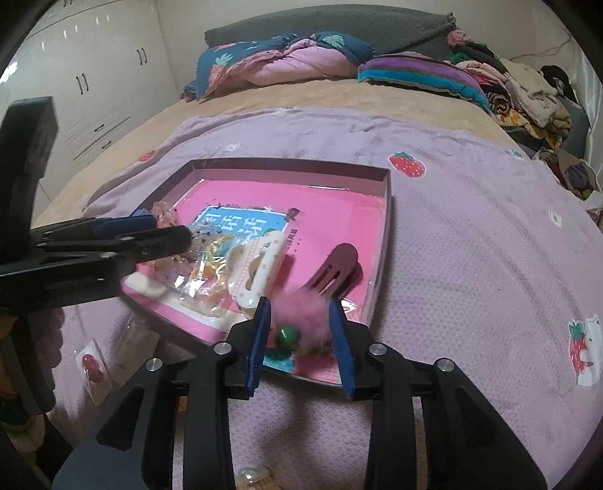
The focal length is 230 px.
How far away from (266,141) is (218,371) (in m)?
0.41

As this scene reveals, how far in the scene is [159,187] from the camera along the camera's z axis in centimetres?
29.0

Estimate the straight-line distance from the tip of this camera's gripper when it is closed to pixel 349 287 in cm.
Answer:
6.7

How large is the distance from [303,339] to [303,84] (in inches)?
44.97

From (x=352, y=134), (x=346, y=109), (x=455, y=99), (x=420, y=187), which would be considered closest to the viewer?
(x=420, y=187)

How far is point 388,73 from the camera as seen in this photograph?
74.0 cm

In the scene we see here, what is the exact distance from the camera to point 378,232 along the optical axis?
0.22 meters

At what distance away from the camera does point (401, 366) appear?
0.06m

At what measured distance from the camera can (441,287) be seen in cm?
16.9

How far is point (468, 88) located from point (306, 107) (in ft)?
2.63

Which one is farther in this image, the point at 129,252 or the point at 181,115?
the point at 181,115

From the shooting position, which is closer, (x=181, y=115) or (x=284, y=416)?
(x=284, y=416)

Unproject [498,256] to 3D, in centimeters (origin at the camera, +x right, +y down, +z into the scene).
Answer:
(20.5, 1.0, 17.4)

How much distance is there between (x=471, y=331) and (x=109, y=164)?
3.568 feet

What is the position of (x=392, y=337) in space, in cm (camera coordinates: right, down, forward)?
(6.8, 6.6, 15.2)

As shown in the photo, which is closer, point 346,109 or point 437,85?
point 346,109

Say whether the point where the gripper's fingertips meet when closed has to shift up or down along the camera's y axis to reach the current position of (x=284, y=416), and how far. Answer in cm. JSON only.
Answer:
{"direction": "down", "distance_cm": 7.8}

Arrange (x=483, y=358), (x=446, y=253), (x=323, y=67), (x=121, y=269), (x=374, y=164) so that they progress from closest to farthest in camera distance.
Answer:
(x=121, y=269) → (x=483, y=358) → (x=446, y=253) → (x=374, y=164) → (x=323, y=67)

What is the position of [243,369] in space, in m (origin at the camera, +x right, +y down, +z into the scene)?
(-0.019, 0.041, 0.068)

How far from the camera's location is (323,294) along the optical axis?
0.586 feet

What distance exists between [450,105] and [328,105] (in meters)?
0.47

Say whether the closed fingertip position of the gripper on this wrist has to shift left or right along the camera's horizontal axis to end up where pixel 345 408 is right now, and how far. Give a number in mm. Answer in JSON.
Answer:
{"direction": "right", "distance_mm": 29}

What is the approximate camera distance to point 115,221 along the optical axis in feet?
0.47

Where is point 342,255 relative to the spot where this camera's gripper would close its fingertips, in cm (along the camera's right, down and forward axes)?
(3.3, -3.0, 5.3)

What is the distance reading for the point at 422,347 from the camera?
141mm

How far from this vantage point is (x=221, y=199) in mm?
301

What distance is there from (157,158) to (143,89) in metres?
2.36
